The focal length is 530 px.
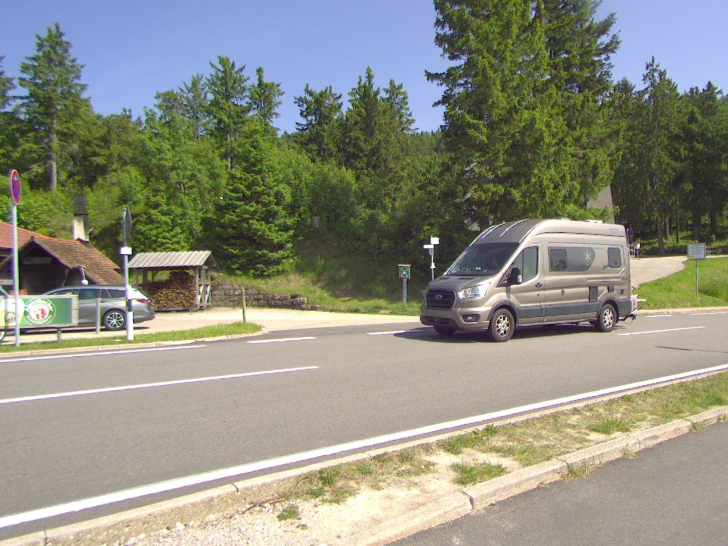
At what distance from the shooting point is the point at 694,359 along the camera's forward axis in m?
8.31

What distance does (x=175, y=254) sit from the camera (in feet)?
88.0

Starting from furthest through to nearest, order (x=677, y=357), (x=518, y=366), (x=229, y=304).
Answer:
1. (x=229, y=304)
2. (x=677, y=357)
3. (x=518, y=366)

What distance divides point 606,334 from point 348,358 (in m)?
6.42

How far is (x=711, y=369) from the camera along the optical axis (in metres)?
7.02

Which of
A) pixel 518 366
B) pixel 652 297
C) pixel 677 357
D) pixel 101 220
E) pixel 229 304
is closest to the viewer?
pixel 518 366

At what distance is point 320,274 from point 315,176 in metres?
7.49

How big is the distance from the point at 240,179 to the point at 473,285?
21.9 metres

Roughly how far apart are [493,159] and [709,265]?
2105 cm

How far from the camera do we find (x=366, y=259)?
29.9 meters

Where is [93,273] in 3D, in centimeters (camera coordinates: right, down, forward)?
(-1312, 0, 2676)

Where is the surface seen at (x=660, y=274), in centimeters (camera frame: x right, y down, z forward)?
(1752, 10, 3067)

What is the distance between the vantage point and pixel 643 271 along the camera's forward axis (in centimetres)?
3441

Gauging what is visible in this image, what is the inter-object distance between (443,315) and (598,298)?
13.4 ft

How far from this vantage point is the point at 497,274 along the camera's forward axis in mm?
11236

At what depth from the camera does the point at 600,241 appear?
12968mm

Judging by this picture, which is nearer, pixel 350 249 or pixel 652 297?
pixel 652 297

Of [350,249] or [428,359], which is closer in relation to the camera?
[428,359]

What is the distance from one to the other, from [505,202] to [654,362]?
17351mm

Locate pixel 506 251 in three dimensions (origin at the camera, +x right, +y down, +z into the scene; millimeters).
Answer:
(3759, -539, 13830)

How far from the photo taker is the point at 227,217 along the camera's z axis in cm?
2939

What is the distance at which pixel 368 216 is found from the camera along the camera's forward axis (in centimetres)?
3278

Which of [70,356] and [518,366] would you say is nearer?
[518,366]
